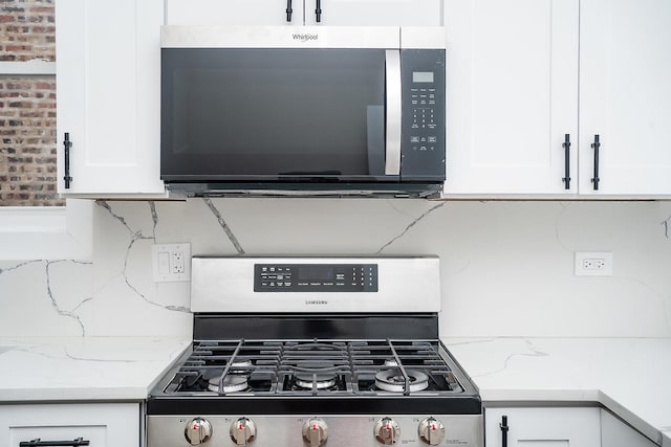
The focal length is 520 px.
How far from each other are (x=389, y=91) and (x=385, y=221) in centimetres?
54

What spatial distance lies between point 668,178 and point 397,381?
38.9 inches

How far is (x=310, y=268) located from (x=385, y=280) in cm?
25

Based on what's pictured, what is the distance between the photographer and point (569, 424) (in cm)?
128

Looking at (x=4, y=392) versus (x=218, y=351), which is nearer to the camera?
(x=4, y=392)

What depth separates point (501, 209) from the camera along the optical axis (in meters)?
1.84

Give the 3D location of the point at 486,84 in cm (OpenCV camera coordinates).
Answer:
(44, -41, 151)

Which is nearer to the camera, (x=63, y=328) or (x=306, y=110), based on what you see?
(x=306, y=110)

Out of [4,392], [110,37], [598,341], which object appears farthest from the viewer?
[598,341]

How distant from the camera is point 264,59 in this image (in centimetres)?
146

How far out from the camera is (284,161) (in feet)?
4.78

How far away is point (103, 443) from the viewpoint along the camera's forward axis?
4.17 ft

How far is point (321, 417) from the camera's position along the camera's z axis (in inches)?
48.9

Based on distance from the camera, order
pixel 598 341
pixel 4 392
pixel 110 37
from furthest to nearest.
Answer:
pixel 598 341, pixel 110 37, pixel 4 392

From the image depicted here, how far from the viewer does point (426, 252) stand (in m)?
1.84

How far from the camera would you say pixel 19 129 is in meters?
1.89

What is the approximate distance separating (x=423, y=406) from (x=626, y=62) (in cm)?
114

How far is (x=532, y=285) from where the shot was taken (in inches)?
72.7

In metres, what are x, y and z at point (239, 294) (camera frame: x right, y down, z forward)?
(-0.32, 0.24, 1.74)

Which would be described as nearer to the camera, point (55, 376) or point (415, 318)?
point (55, 376)

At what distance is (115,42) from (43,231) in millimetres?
770

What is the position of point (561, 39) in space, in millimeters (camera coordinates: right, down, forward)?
(657, -537, 1509)

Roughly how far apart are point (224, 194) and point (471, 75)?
2.77ft
